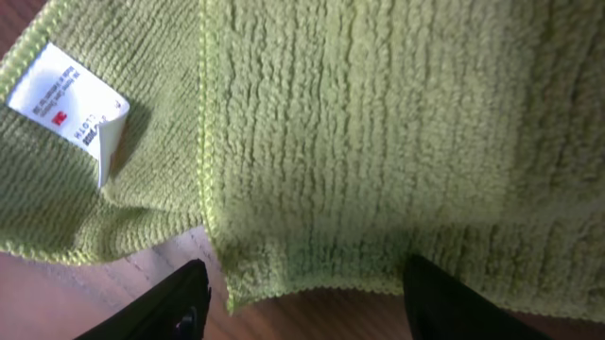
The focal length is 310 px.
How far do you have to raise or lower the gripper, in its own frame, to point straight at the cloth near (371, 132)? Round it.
5 cm up
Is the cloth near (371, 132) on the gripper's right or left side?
Right
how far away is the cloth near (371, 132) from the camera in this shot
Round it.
7 cm
